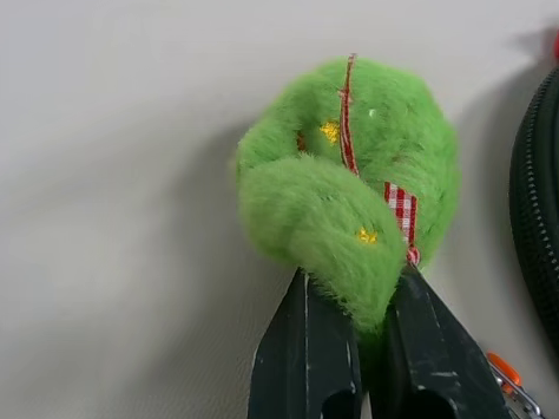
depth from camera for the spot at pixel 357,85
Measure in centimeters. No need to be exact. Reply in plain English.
The z-distance from the camera to the spot at pixel 357,85 is 11 cm.

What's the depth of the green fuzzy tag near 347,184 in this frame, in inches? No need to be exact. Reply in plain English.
From the lens, the green fuzzy tag near 347,184 is about 3 in away.

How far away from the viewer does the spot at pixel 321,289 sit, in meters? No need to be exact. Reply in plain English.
The distance from the camera to the spot at pixel 321,289 is 0.07 m.

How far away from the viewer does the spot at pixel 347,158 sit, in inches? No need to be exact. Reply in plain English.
In this image, the depth of the spot at pixel 347,158 is roughly 4 in.

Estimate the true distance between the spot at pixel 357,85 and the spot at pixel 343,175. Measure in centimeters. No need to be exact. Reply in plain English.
Measured in 3D, the distance from the spot at pixel 357,85 to the spot at pixel 343,175 is 3 cm.

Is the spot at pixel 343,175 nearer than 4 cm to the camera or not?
no

